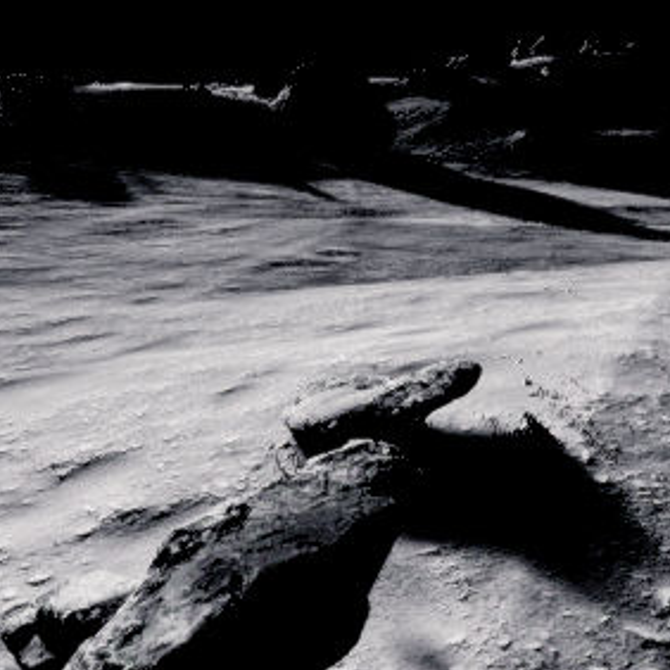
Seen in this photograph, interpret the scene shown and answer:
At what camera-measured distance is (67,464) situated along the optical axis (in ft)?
16.2

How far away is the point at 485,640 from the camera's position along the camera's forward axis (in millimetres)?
2558

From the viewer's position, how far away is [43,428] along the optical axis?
5.82 meters

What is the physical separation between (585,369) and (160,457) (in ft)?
9.11

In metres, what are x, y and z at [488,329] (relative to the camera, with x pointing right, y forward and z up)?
(1.41, 7.06, 0.01)

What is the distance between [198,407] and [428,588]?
308cm

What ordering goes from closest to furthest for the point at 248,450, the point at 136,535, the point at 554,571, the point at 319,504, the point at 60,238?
1. the point at 319,504
2. the point at 554,571
3. the point at 136,535
4. the point at 248,450
5. the point at 60,238

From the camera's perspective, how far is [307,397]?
467cm

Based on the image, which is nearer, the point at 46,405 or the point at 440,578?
the point at 440,578

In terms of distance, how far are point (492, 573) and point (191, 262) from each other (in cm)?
1131

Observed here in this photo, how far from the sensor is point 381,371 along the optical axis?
5662 millimetres

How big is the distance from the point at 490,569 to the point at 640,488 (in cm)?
102

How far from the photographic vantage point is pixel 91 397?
6.44 meters

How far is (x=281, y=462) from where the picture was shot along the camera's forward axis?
14.2ft

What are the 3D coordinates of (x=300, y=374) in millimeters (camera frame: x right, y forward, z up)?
(-261, 5990, -341)

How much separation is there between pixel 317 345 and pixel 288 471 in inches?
125

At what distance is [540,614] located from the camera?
269 centimetres

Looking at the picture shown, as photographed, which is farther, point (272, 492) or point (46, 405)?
point (46, 405)

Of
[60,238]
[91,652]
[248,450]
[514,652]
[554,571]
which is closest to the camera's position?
[91,652]

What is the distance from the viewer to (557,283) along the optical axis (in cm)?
1029

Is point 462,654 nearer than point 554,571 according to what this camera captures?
Yes

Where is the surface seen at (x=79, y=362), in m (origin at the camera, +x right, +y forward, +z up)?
(-2.69, 8.23, -0.35)

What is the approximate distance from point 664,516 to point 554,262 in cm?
1082
